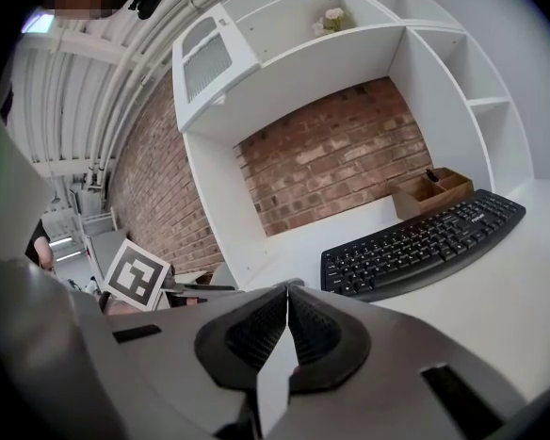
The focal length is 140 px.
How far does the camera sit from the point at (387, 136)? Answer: 15.7 inches
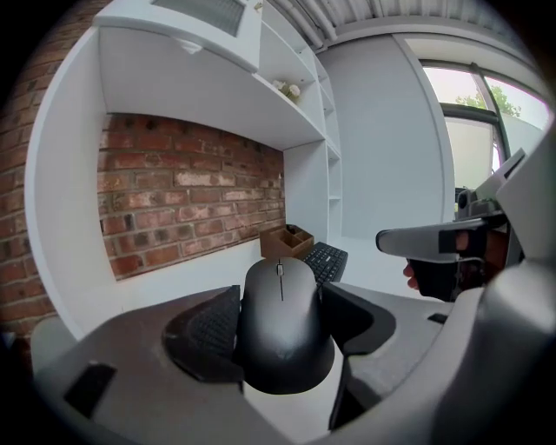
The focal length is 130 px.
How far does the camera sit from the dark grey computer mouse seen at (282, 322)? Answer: 2.8 inches
